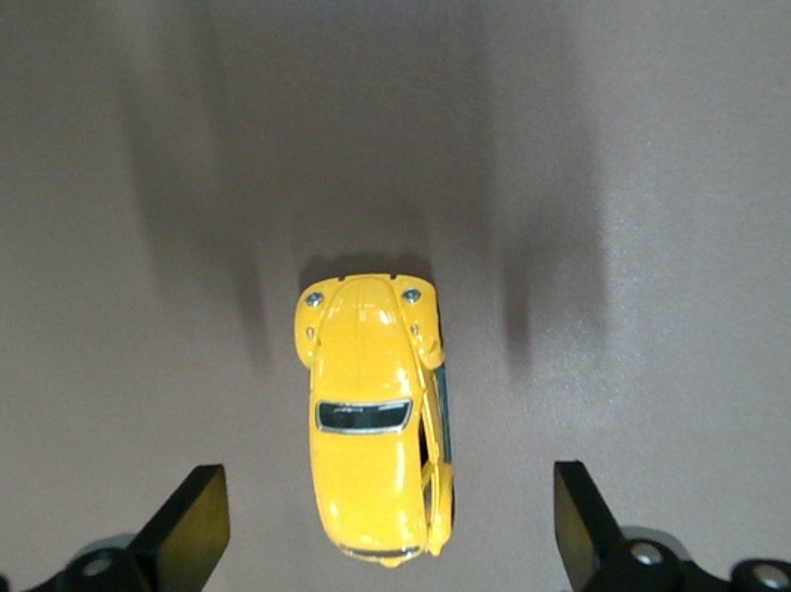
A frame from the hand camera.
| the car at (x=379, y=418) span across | 4.2 cm. |
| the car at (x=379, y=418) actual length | 8.9 cm. |
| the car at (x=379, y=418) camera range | 16.3 cm. |
